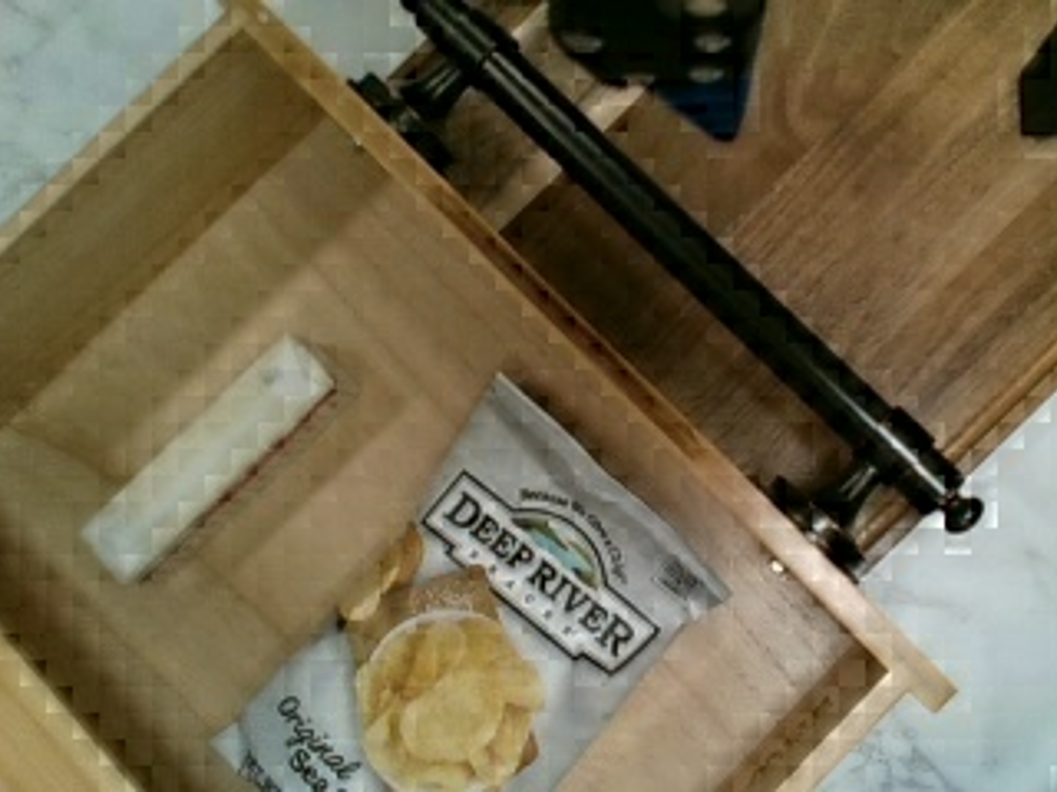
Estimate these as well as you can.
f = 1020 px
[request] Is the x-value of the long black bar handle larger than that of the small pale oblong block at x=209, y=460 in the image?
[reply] yes
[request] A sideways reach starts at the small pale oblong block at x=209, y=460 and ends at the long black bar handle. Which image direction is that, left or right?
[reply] right
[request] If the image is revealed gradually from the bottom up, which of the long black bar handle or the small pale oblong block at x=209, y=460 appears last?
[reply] the long black bar handle
